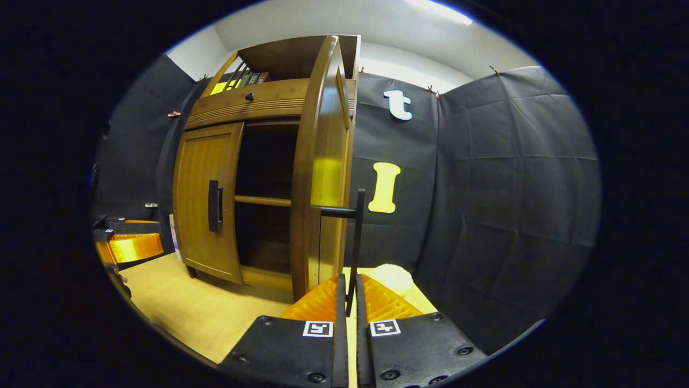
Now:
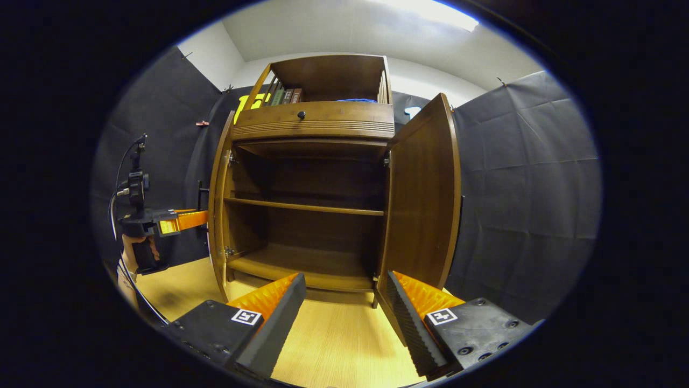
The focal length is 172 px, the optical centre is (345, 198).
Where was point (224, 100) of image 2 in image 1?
[197, 90]
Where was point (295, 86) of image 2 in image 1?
[262, 70]
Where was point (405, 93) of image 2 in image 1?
[387, 77]
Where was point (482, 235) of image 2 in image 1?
[465, 231]
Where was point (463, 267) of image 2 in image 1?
[443, 264]
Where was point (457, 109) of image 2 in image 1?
[443, 95]
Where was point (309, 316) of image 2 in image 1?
hidden
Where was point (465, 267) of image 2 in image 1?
[446, 264]
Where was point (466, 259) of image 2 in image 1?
[447, 256]
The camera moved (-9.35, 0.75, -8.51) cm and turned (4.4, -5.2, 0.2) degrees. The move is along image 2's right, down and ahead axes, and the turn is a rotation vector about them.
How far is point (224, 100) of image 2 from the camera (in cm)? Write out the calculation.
Same point in image 1: (197, 90)
Lens distortion: too large to triangulate
Depth by eye ≈ 87.0 cm
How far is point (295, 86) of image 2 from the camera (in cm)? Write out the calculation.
Same point in image 1: (262, 70)
Lens distortion: too large to triangulate
Depth by eye ≈ 79.6 cm
